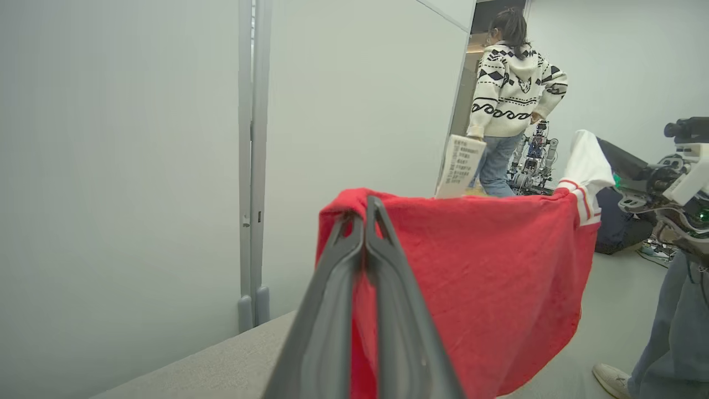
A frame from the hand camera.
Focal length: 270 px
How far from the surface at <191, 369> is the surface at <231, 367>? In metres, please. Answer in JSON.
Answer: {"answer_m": 0.06}
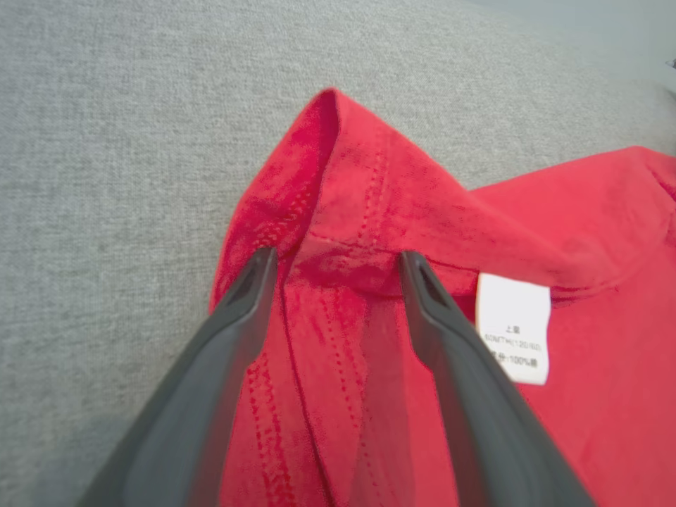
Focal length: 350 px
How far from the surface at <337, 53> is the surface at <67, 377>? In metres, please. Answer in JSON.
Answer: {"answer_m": 0.17}
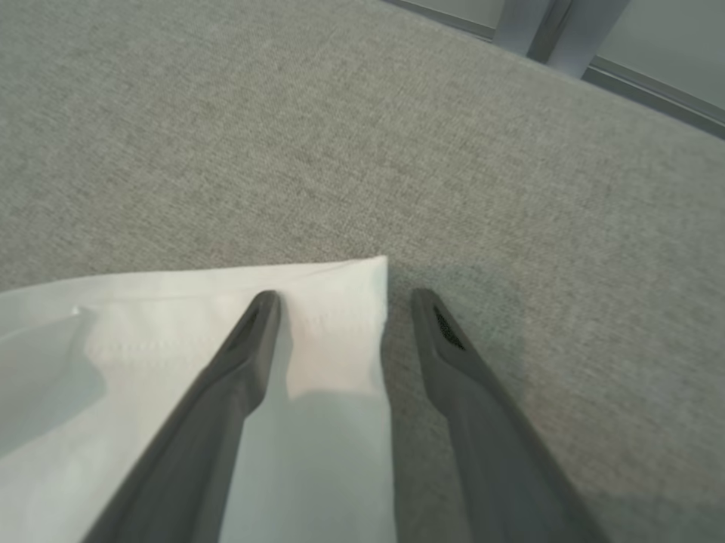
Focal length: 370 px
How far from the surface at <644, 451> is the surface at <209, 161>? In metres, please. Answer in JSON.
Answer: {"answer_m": 0.14}
